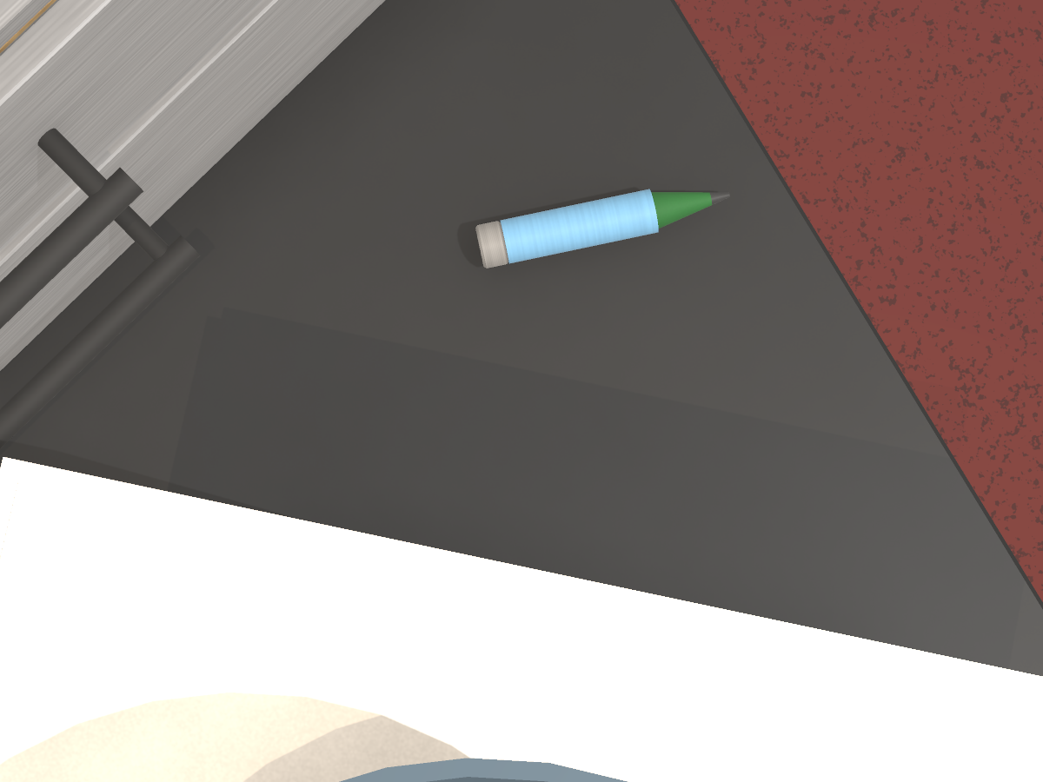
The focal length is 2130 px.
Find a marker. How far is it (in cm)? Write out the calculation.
Location: (587, 224)
Edges: (480, 247), (729, 194)
Apparent size = √((729 - 480)² + (247 - 194)²) = 255 px
Real size ≈ 10.4 cm
Distance from the camera = focal length · real size / apparent size = 2130 · 10.4 / 255 = 86.9 cm
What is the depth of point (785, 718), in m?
0.389
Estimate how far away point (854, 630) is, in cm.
85.8
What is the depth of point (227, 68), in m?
0.788
